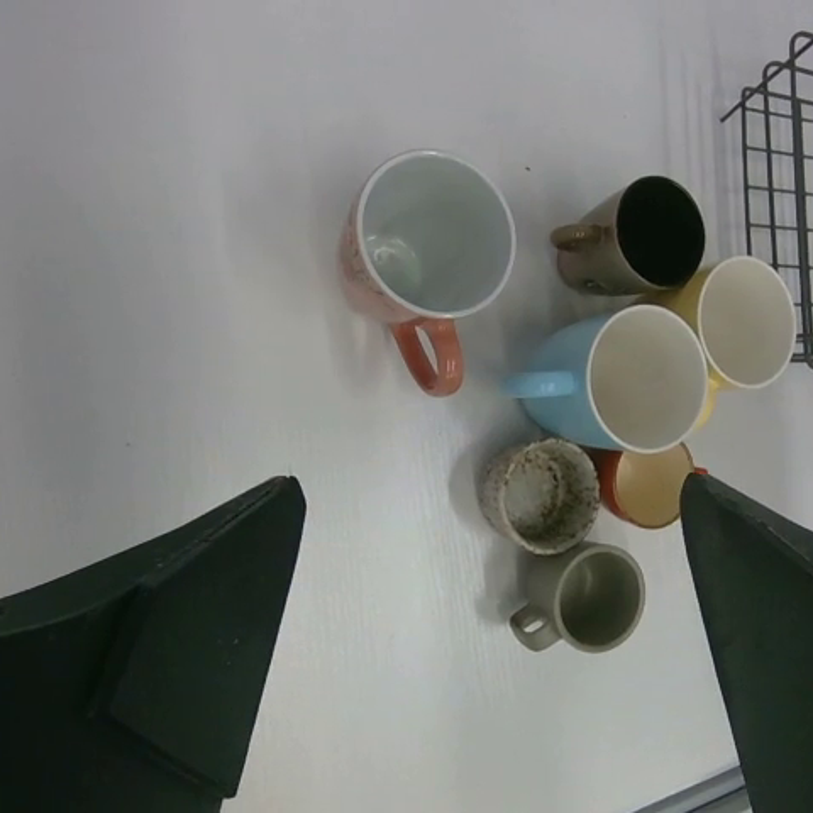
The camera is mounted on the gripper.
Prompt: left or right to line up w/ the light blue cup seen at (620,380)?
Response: right

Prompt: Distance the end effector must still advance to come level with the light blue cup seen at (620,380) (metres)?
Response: 0.209 m

